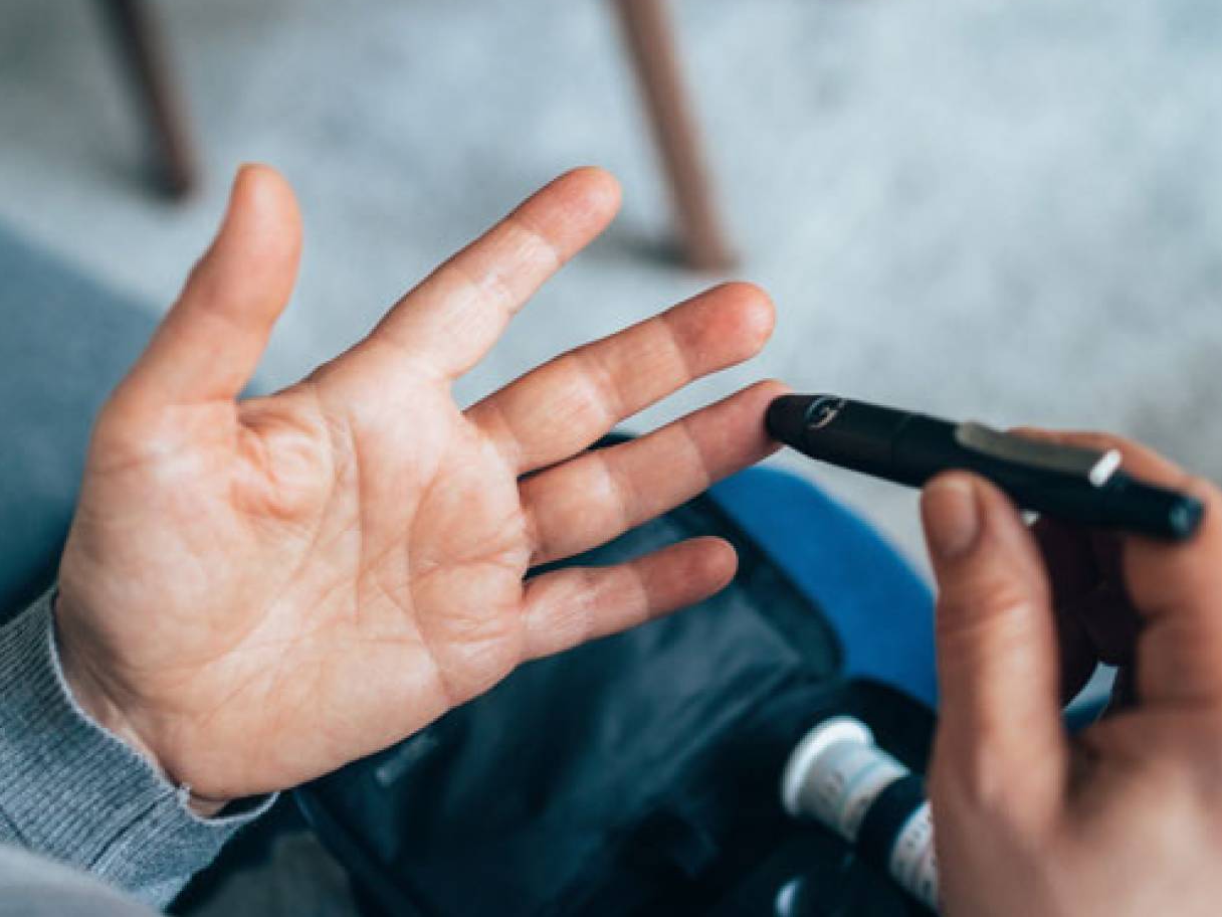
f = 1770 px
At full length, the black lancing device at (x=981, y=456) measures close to 10.0 cm.
